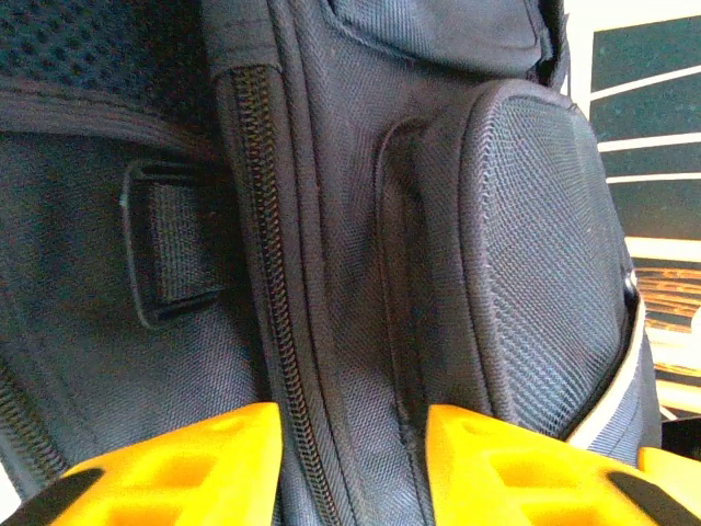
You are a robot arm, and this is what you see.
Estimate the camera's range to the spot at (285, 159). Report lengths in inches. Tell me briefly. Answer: Estimated at 3.7 inches.
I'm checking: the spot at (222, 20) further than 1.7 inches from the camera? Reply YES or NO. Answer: YES
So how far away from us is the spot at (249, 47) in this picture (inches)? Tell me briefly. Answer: Somewhere near 3.5 inches.
